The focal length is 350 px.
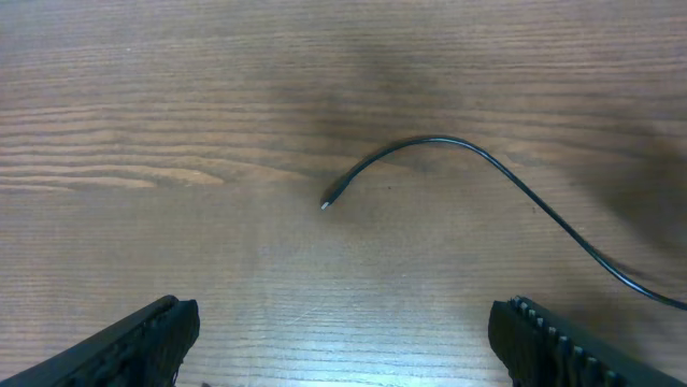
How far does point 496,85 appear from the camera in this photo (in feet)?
0.990

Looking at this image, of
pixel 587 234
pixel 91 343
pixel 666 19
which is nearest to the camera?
pixel 91 343

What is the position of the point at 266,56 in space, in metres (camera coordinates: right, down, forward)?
(-0.071, -0.126, 0.321)

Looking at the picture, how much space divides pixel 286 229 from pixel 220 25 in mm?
206

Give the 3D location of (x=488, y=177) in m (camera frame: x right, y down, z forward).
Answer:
(0.120, -0.013, 0.287)

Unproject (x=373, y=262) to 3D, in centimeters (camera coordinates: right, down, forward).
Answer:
(2.4, 5.6, 28.0)

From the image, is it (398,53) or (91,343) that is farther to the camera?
(398,53)

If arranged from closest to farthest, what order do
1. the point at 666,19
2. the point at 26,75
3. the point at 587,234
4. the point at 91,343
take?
1. the point at 91,343
2. the point at 587,234
3. the point at 666,19
4. the point at 26,75

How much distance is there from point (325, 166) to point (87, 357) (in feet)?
0.795

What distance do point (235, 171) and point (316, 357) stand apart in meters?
0.166

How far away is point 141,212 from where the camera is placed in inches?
11.82

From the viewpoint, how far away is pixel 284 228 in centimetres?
29.0

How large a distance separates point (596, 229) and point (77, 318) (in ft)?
1.401

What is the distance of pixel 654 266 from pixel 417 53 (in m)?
0.256

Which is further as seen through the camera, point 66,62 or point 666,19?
point 66,62

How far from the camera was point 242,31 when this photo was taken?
1.076 feet

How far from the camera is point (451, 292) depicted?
0.272 metres

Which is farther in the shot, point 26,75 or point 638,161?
point 26,75

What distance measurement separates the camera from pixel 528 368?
0.080 m

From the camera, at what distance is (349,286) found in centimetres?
27.8

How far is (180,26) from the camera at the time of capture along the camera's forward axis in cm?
33.3

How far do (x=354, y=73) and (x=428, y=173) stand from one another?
0.365ft

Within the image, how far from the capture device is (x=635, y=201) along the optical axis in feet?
0.905
